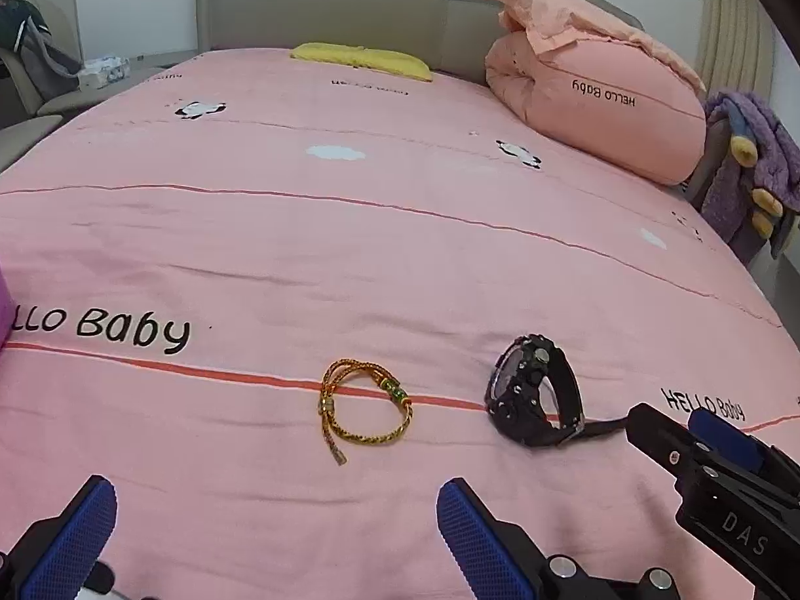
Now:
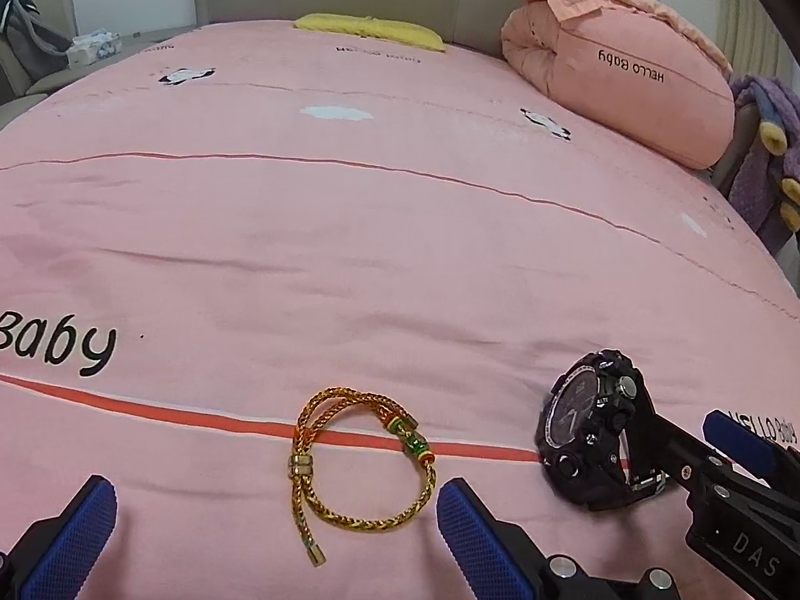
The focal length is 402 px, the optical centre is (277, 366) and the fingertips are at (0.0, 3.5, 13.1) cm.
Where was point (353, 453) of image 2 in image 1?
[358, 399]
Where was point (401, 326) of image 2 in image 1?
[388, 322]
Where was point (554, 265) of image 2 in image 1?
[507, 279]
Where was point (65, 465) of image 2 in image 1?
[163, 412]
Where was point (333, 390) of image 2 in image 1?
[344, 360]
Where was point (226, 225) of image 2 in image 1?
[259, 250]
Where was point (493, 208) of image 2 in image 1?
[462, 235]
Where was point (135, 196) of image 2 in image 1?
[182, 223]
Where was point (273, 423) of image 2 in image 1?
[307, 381]
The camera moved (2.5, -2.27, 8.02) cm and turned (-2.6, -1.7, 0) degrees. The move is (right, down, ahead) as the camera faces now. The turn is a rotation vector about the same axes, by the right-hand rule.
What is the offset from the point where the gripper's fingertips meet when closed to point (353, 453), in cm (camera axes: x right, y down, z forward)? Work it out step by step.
Same point in image 1: (358, 399)
Lens distortion: small
Without the rotation = (358, 399) rotated by (2.6, 1.7, 0) degrees = (370, 381)
Parallax in y = 381 - 453 = -72 px
Pixels from centre = 381 - 366 = 15 px
Depth = (focal length * move down - pixels from centre * move ahead) / parallax = (402 * (-2.27) - 15 * 8.02) / (-72) = (-912.54 - 120.3) / (-72) = -1032.84 / (-72) = 14.3 cm
Right of the camera = (x - centre x) * depth / focal length = (353 - 277) * 14.3 / 402 = 2.7 cm
Down from the camera = (y - centre y) * depth / focal length = (453 - 366) * 14.3 / 402 = 3.1 cm
Offset = (right, down, depth) - fingertips = (2.7, 3.1, 14.3) - (0.0, 3.5, 13.1) = (2.7, -0.4, 1.2) cm
Is that point where the fingertips would close? maybe
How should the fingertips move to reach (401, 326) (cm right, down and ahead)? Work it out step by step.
Same point in image 1: (388, 322)
Lens distortion: small
Without the rotation = (388, 322) rotated by (2.6, 1.7, 0) degrees = (402, 303)
Parallax in y = 303 - 326 = -23 px
Pixels from centre = 303 - 366 = -63 px
Depth = (focal length * move down - pixels from centre * move ahead) / parallax = (402 * (-2.27) - (-63) * 8.02) / (-23) = (-912.54 - (-505.26)) / (-23) = -407.28 / (-23) = 17.7 cm
Right of the camera: about 5.7 cm
Down from the camera: about -1.8 cm
Offset = (right, down, depth) - fingertips = (5.7, -1.8, 17.7) - (0.0, 3.5, 13.1) = (5.7, -5.3, 4.6) cm
Is that point where the fingertips would close? no
